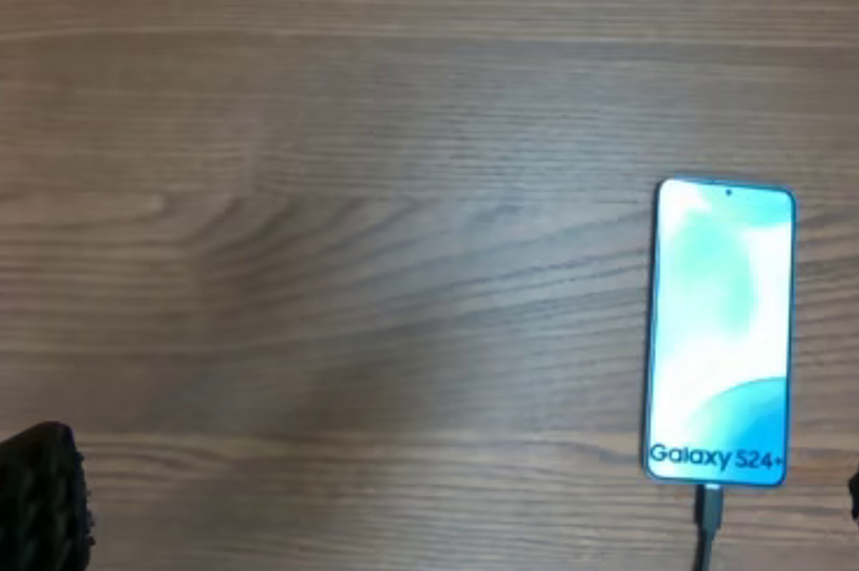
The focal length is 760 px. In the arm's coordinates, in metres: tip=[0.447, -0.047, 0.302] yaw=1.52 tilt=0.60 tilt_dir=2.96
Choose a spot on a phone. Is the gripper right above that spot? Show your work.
Phone: pixel (726, 221)
Spot straight below the gripper: (397, 338)
Error right in the image ≈ 0.175 m
Error up in the image ≈ 0.062 m
Image right, in the arm's axes = (cos(yaw), sin(yaw)) = (cos(1.52), sin(1.52)) = (0.051, 0.999)
Image up, in the arm's axes = (-sin(yaw), cos(yaw)) = (-0.999, 0.051)
Move = error right · image right + error up · image up = 0.175 · (0.051, 0.999) + 0.062 · (-0.999, 0.051) = (-0.053, 0.178) m
Target = tip + move = (0.447, -0.047) + (-0.053, 0.178) = (0.394, 0.131) m
Length of the move = √((-0.053)² + 0.178²) = 0.186 m
Lined up (within 0.02 m)? 0.186 ≥ 0.02, so no
